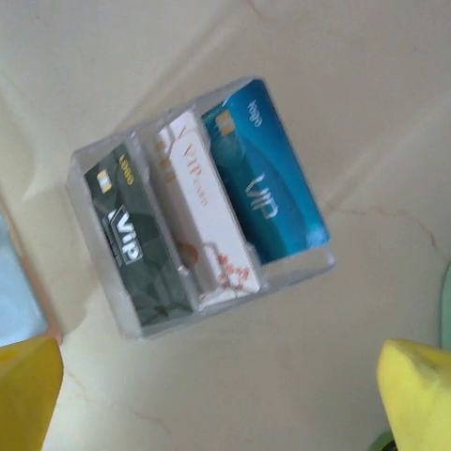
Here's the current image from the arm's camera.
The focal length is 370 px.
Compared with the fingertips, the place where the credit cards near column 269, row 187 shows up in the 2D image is higher.
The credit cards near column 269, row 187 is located 10.2 centimetres from the end effector's fingertips.
